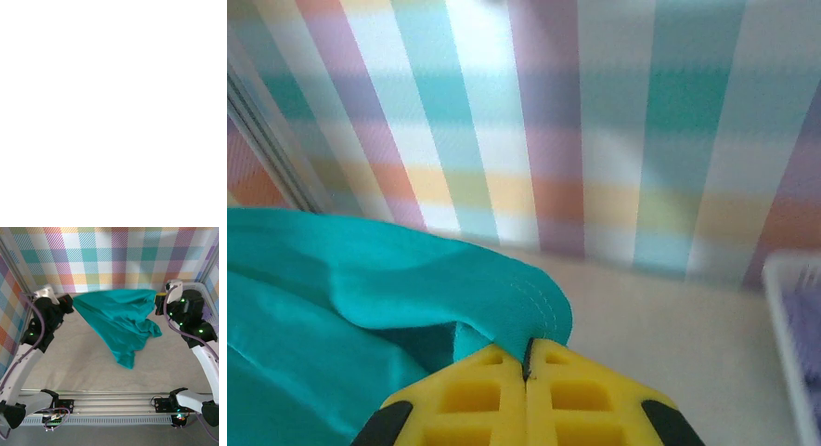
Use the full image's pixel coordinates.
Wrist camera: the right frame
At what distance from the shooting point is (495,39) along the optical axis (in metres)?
0.483

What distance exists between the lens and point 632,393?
65 millimetres

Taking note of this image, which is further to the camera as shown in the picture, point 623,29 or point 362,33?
point 362,33

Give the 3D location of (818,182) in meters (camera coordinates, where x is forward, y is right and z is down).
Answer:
(0.457, 0.379, -0.053)

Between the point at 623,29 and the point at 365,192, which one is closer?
the point at 623,29

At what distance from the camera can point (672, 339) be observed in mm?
532

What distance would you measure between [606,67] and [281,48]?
55.4 cm

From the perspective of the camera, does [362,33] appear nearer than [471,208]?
Yes

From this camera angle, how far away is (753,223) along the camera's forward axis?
1.718 feet

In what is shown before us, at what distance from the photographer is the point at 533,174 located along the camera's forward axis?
60.5cm

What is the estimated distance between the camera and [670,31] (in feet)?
1.340

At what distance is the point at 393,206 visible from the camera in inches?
31.28

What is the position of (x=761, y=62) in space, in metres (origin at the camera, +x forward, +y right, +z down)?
(0.398, 0.266, -0.178)

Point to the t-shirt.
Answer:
(367, 297)

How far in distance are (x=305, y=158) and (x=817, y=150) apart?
910 millimetres

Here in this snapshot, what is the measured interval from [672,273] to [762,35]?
38.1 cm

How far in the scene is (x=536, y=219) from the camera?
668mm

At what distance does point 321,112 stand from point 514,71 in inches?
16.25
